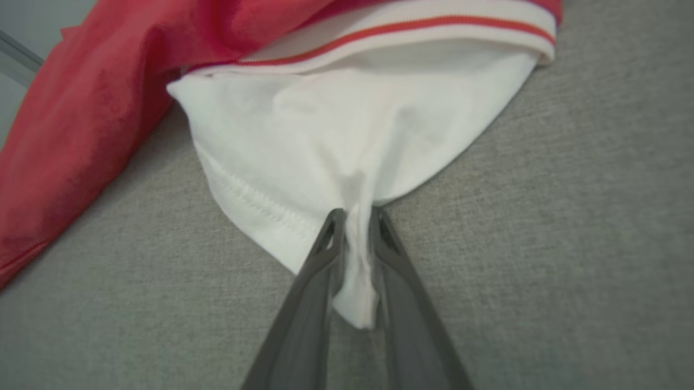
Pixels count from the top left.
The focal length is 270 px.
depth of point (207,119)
About 4.1 in.
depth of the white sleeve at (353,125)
About 4.2 in.
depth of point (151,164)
About 5.7 in.
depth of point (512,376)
About 2.7 in.
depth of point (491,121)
About 3.5 in.
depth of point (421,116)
About 3.8 in.
